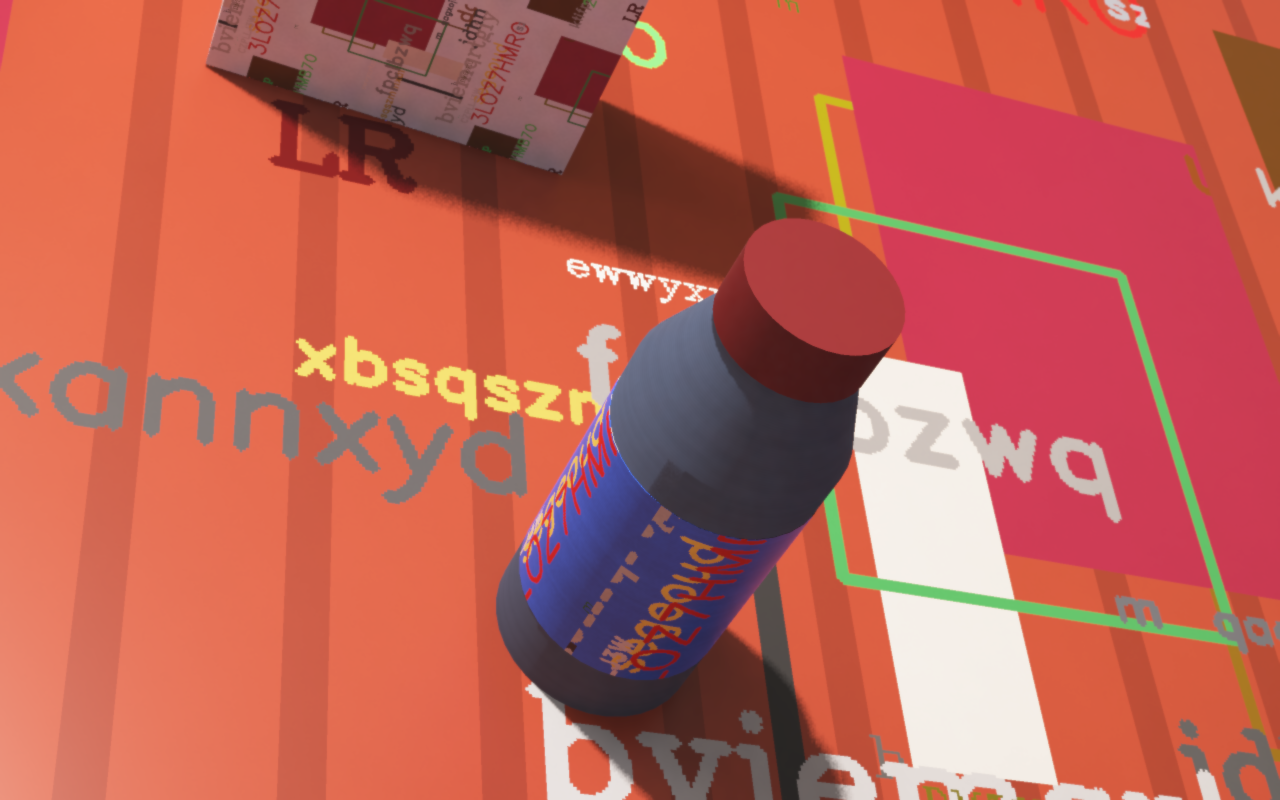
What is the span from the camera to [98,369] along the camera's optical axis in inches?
15.74

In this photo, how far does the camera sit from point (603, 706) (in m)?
0.391

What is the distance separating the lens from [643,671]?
382 millimetres

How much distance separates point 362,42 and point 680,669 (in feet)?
0.558

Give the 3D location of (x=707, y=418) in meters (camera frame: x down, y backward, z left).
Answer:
(0.003, -0.335, -0.012)

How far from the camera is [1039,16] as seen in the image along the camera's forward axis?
61.9 cm

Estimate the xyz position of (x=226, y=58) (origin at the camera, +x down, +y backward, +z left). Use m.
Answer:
(-0.080, -0.463, 0.097)

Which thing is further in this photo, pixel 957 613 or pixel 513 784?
pixel 957 613

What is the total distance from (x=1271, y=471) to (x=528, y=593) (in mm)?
235

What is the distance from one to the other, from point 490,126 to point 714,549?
0.164 metres

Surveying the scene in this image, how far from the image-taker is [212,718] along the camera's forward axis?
0.361 m

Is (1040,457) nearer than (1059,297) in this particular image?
Yes

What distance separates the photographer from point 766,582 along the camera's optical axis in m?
0.432

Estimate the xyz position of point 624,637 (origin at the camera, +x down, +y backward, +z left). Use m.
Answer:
(0.045, -0.373, 0.003)

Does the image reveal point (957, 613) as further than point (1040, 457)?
No

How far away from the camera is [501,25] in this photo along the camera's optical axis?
1.486 ft

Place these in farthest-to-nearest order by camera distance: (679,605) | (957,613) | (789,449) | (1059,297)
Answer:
1. (1059,297)
2. (957,613)
3. (679,605)
4. (789,449)

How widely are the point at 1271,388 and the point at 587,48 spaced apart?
0.726 feet

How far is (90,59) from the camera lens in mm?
452

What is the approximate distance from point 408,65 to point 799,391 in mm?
175

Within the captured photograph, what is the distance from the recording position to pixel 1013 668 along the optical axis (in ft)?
1.457

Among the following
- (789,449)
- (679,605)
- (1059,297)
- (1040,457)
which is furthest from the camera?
(1059,297)

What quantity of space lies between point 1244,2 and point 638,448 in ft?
1.364
